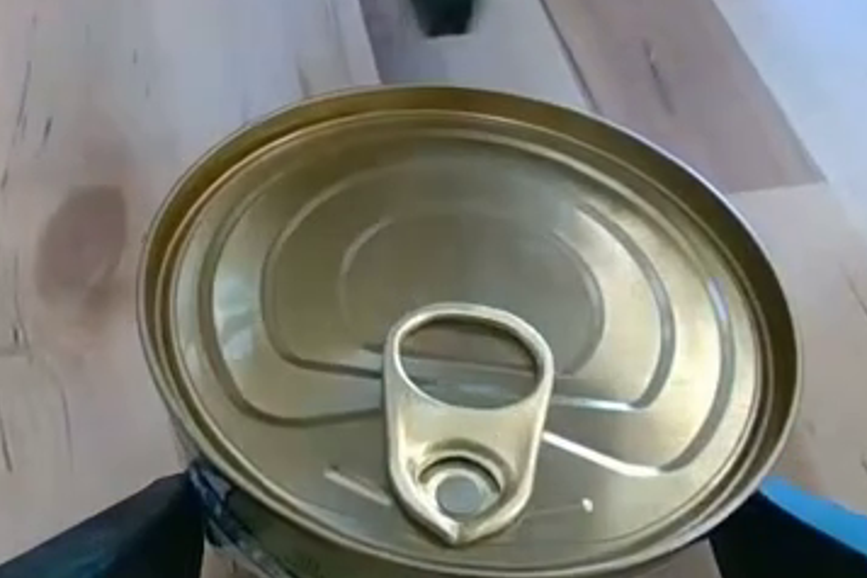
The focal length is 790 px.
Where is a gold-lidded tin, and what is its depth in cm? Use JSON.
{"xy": [452, 479], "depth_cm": 8.8}
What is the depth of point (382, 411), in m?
0.093
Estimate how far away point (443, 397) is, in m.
0.096
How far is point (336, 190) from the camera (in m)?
0.112
